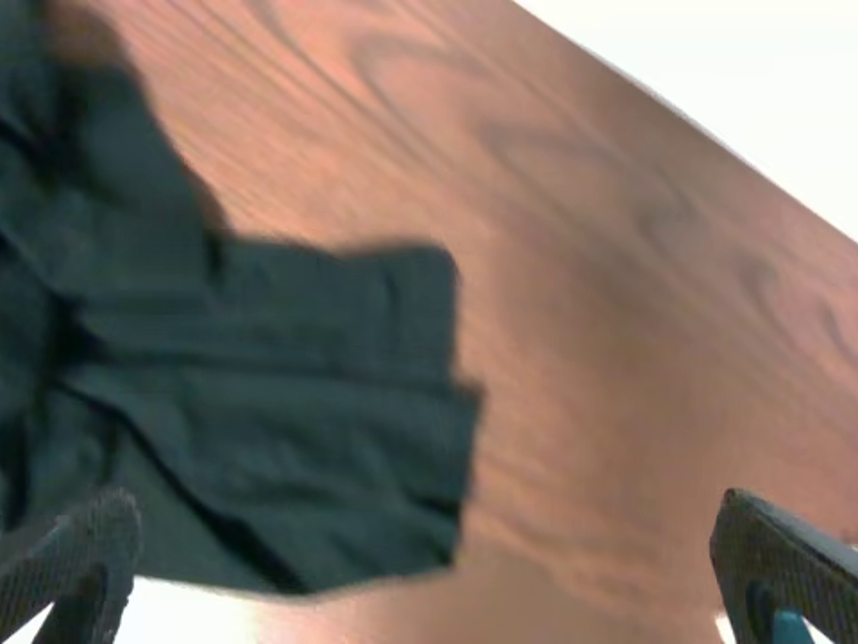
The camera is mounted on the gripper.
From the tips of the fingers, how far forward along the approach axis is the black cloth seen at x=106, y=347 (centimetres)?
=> Still 23.5 cm.
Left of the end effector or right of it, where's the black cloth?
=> For the black cloth, it's left.
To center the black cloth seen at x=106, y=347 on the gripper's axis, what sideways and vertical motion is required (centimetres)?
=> Move 19.3 cm to the left and 8.9 cm down.
